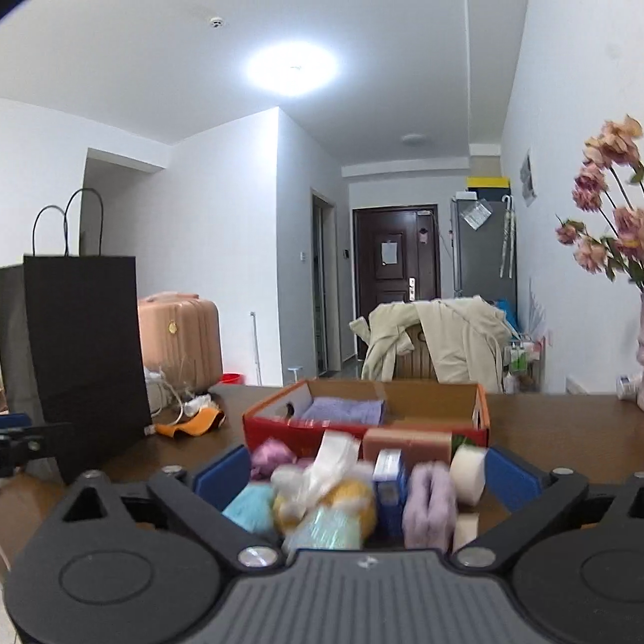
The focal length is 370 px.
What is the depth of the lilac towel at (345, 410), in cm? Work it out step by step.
Real size ≈ 13.1 cm
Opposite edges: (308, 408), (382, 413)
Apparent size = √((382 − 308)² + (413 − 408)²) = 74 px
Distance from the camera = focal length × real size ÷ apparent size = 370 × 13.1 ÷ 74 = 65.5 cm
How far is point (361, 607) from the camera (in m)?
0.045
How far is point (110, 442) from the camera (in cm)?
49.0
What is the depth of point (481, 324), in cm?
127.2
